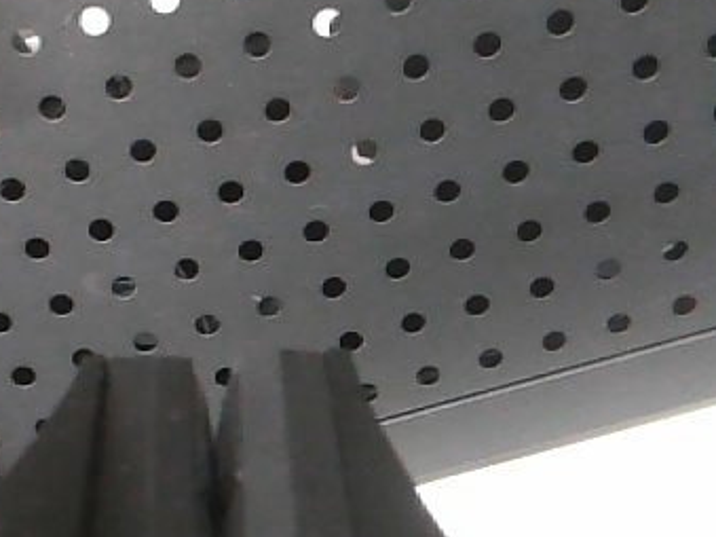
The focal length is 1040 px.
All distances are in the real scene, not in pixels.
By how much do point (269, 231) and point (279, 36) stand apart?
0.047 m

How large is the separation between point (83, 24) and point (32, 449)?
0.147m

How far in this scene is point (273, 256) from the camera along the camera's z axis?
243mm

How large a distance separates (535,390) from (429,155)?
0.236 ft

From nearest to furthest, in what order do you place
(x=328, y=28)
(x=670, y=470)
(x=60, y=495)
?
(x=60, y=495) → (x=328, y=28) → (x=670, y=470)

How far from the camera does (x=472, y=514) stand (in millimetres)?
278

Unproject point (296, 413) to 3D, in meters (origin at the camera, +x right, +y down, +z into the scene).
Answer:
(-0.006, 0.013, 0.095)

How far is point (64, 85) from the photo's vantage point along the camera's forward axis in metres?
0.216

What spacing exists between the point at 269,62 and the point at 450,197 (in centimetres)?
5.5

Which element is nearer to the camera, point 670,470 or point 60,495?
point 60,495

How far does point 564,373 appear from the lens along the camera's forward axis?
0.272m

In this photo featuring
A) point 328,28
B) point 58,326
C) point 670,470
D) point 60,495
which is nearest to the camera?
point 60,495

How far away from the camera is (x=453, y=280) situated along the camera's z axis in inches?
9.99

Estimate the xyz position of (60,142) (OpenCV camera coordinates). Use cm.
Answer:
(-6.5, -2.7, 22.2)

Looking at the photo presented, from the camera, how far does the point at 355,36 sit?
0.725 feet

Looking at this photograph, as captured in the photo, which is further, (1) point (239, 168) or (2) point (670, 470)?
(2) point (670, 470)

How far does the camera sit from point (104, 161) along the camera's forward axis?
0.225 meters

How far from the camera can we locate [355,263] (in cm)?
24.8

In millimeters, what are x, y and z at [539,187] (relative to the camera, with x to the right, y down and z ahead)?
(41, -19, 245)

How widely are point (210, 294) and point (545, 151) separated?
3.30 inches

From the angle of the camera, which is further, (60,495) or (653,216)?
(653,216)

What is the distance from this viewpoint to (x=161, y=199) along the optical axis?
23.2 centimetres

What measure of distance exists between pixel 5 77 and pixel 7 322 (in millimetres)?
64
